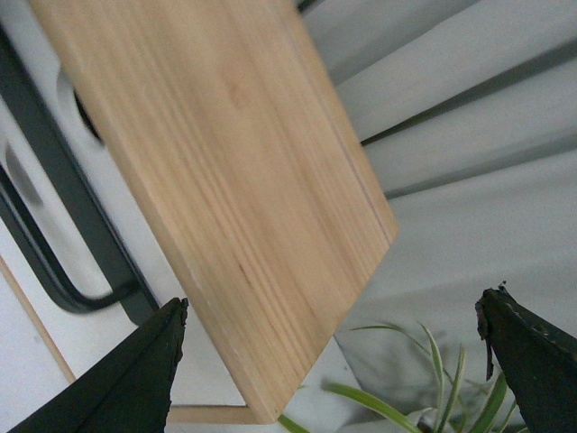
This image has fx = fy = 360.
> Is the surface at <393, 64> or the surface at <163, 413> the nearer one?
surface at <163, 413>
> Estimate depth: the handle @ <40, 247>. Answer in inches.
6.0
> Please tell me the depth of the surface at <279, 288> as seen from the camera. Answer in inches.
7.6
